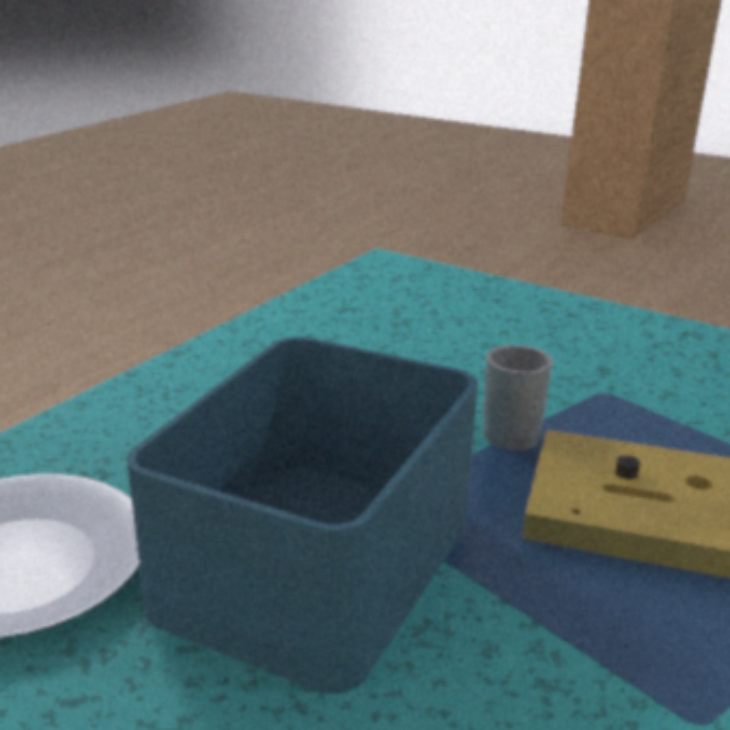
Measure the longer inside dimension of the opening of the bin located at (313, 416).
approximately 24.5 cm
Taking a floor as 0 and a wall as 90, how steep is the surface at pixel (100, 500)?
approximately 23°
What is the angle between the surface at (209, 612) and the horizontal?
approximately 90°
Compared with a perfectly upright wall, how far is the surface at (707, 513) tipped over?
approximately 90°
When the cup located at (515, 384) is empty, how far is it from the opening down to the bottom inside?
approximately 8.5 cm
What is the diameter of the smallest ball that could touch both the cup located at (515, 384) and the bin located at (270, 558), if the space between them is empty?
approximately 12.1 cm
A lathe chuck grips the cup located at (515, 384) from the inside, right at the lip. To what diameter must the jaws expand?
approximately 5.5 cm
